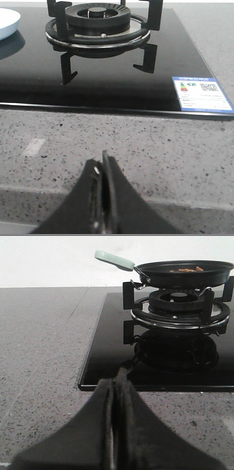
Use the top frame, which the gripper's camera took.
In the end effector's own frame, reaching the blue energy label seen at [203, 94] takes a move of 3.9 in right, 0.1 in up and 5.1 in forward.
